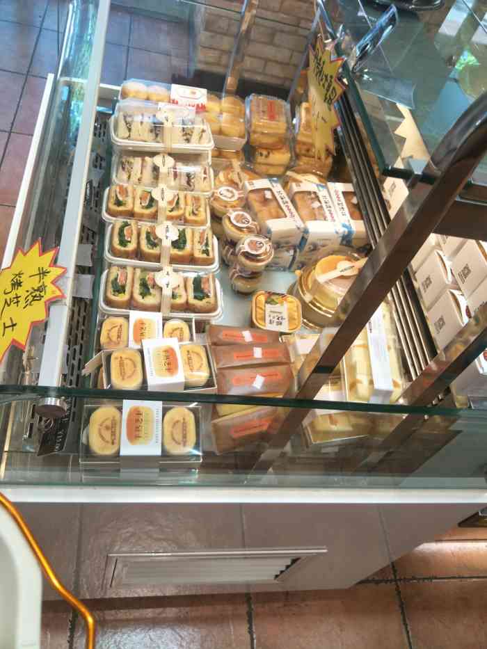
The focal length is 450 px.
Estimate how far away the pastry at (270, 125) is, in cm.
113.4
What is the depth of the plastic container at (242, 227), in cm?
96.3
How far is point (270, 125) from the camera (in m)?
1.100
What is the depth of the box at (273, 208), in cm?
99.3
